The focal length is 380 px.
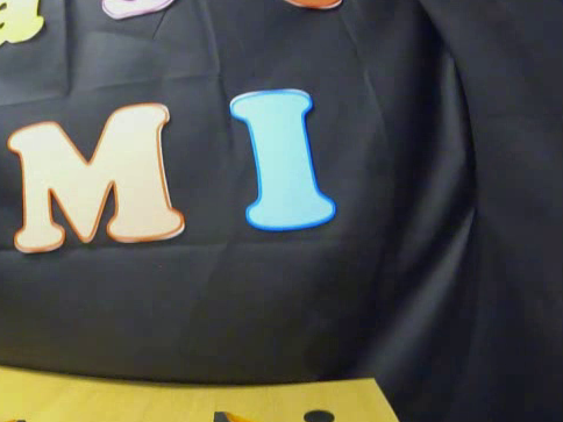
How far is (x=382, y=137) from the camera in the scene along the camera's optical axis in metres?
0.759

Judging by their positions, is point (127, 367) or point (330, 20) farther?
point (330, 20)

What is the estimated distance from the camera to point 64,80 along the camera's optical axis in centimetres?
65.8

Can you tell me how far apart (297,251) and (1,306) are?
2.115ft

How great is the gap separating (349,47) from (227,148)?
1.336 feet

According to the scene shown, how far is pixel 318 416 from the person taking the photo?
0.585 m

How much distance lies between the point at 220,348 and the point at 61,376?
36.7 cm

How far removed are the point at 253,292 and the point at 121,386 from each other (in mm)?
351

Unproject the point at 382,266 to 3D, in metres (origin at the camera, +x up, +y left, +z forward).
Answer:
(-0.118, -0.217, 0.755)

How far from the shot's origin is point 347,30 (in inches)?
30.62

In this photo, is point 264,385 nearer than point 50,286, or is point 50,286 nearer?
point 50,286

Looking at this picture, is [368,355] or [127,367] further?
[368,355]

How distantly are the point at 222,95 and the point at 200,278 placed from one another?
1.351 feet

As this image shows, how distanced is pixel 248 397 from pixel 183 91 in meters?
0.696

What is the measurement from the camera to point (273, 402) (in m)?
0.628

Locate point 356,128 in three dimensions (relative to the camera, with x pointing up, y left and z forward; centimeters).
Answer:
(19.0, -16.8, 75.3)

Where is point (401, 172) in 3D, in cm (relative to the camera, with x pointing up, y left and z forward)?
(9.5, -26.3, 76.3)

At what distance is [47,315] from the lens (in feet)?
2.041

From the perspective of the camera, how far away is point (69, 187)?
639 millimetres

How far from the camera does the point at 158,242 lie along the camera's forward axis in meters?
0.672

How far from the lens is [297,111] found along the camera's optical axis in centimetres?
73.7
